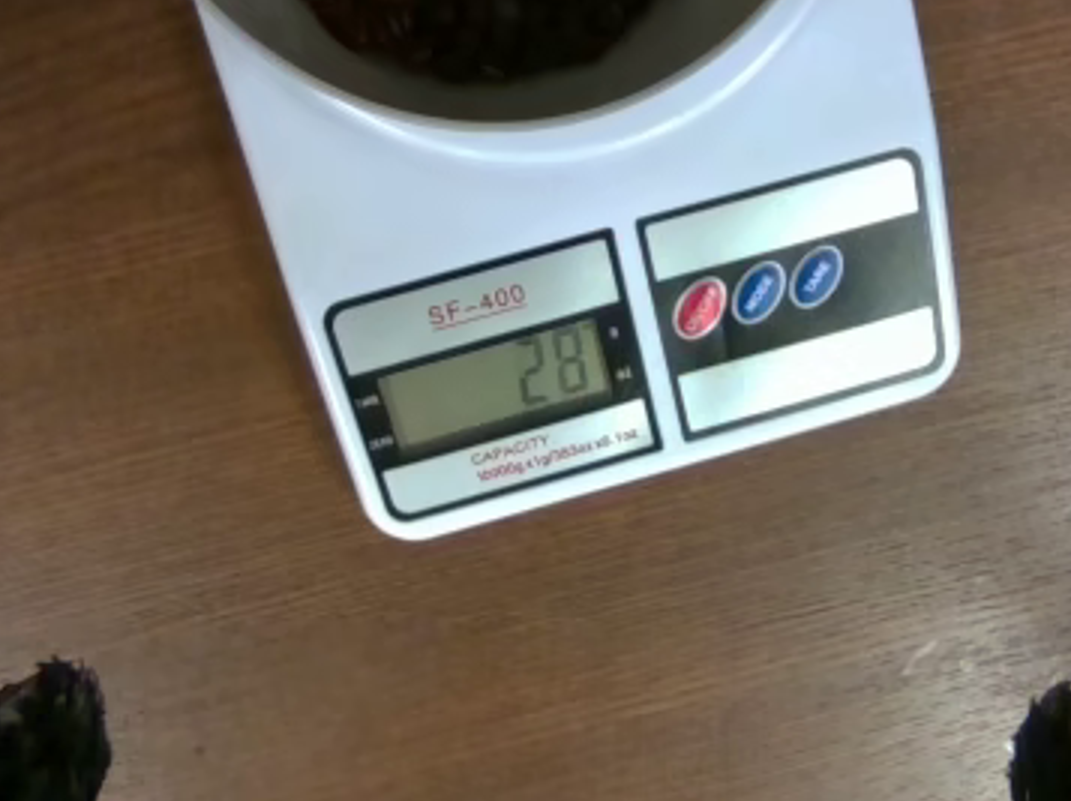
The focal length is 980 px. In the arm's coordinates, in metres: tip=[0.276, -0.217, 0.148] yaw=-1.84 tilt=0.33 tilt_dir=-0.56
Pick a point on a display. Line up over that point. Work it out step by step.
Display: at (538, 373)
Going straight down, the gripper lands at: (516, 450)
Offset right in the picture ≈ 0.005 m
Offset up in the picture ≈ 0.019 m
Picture right, in the arm's axes = (cos(yaw), sin(yaw)) = (cos(-1.84), sin(-1.84)) = (-0.266, -0.964)
Picture up, in the arm's axes = (-sin(yaw), cos(yaw)) = (0.964, -0.266)
Move = offset right × picture right + offset up × picture up = 0.005 × (-0.266, -0.964) + 0.019 × (0.964, -0.266) = (0.017, -0.010) m
Target = tip + move = (0.276, -0.217) + (0.017, -0.010) = (0.293, -0.227) m
Length of the move = √(0.017² + (-0.010)²) = 0.01972 m
Lined up already (within 0.02 m)? 0.01972 < 0.02, so yes
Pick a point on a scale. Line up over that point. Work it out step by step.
Scale: at (613, 253)
Going straight down, the gripper lands at: (516, 450)
Offset right in the picture ≈ 0.021 m
Offset up in the picture ≈ 0.046 m
Picture right, in the arm's axes = (cos(yaw), sin(yaw)) = (cos(-1.84), sin(-1.84)) = (-0.266, -0.964)
Picture up, in the arm's axes = (-sin(yaw), cos(yaw)) = (0.964, -0.266)
Move = offset right × picture right + offset up × picture up = 0.021 × (-0.266, -0.964) + 0.046 × (0.964, -0.266) = (0.039, -0.032) m
Target = tip + move = (0.276, -0.217) + (0.039, -0.032) = (0.315, -0.249) m
Length of the move = √(0.039² + (-0.032)²) = 0.050 m
Lined up already (within 0.02 m)? 0.050 ≥ 0.02, so no
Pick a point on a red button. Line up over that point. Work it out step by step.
Red button: at (706, 298)
Going straight down, the gripper lands at: (516, 450)
Offset right in the picture ≈ 0.044 m
Offset up in the picture ≈ 0.037 m
Picture right, in the arm's axes = (cos(yaw), sin(yaw)) = (cos(-1.84), sin(-1.84)) = (-0.266, -0.964)
Picture up, in the arm's axes = (-sin(yaw), cos(yaw)) = (0.964, -0.266)
Move = offset right × picture right + offset up × picture up = 0.044 × (-0.266, -0.964) + 0.037 × (0.964, -0.266) = (0.024, -0.052) m
Target = tip + move = (0.276, -0.217) + (0.024, -0.052) = (0.300, -0.269) m
Length of the move = √(0.024² + (-0.052)²) = 0.057 m
Lined up already (within 0.02 m)? 0.057 ≥ 0.02, so no
